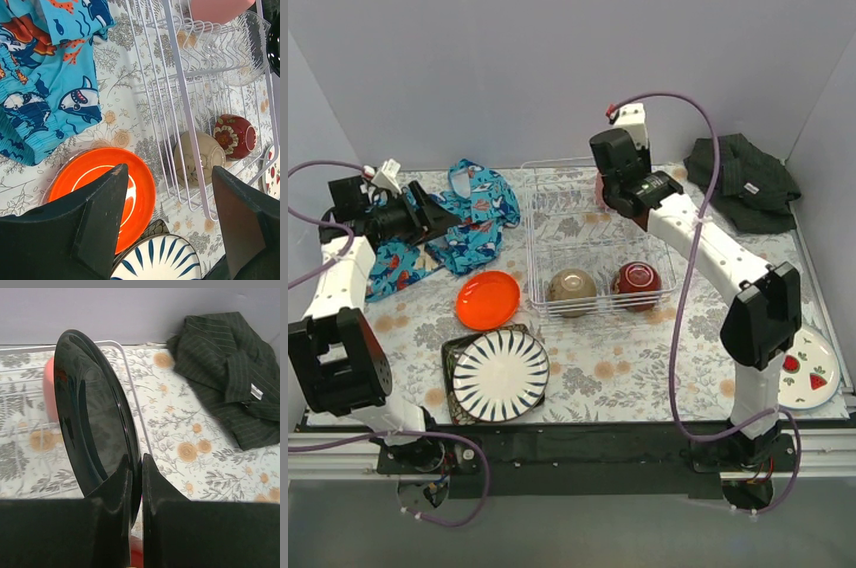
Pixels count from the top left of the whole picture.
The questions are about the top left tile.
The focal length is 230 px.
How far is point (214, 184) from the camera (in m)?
0.139
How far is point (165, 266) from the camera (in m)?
0.387
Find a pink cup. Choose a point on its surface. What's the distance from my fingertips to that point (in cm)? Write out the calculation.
Where the fingertips would meet: at (169, 169), depth ≈ 14.9 cm
Pink cup: at (214, 9), depth ≈ 41.8 cm
Forward = object depth − fingertip depth = 41.8 − 14.9 = 26.9 cm
Right of the fingertips ≈ 8.0 cm
Down from the fingertips ≈ -26.3 cm
Straight-line distance = √(forward² + right² + down²) = √(26.9² + 8.0² + (-26.3)²) = 38.5 cm
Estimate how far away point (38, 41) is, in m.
0.239
